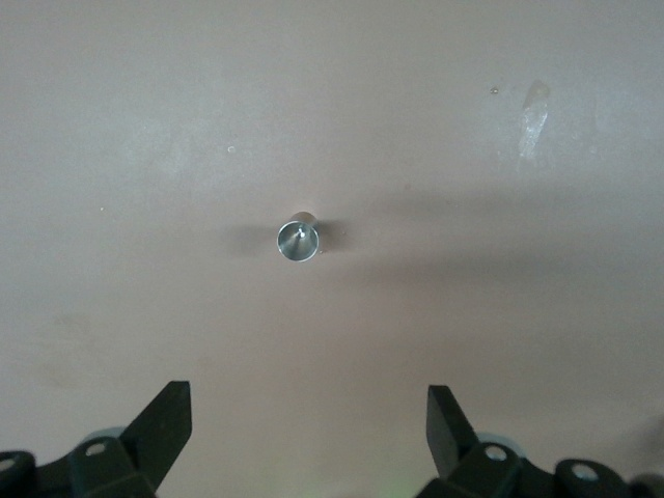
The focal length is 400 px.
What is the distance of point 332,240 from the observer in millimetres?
588

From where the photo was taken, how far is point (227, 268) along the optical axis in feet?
1.943

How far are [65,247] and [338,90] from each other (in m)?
0.451

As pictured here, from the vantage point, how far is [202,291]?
1.964 ft

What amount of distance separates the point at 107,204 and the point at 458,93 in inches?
20.29

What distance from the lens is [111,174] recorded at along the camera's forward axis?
0.560 m

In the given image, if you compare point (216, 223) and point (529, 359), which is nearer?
point (216, 223)

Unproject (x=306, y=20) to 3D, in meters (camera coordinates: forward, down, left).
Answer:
(0.525, -0.307, 0.038)

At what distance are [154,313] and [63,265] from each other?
0.146m

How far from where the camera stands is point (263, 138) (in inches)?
21.85

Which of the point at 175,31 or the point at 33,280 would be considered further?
the point at 33,280

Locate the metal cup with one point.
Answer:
(300, 240)

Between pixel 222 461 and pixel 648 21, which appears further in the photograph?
pixel 222 461

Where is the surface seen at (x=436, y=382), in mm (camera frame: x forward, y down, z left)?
(640, 206, -161)

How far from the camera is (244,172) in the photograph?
1.851ft

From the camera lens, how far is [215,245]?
0.585 m

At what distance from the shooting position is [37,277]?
58.8cm

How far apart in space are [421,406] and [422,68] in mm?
508
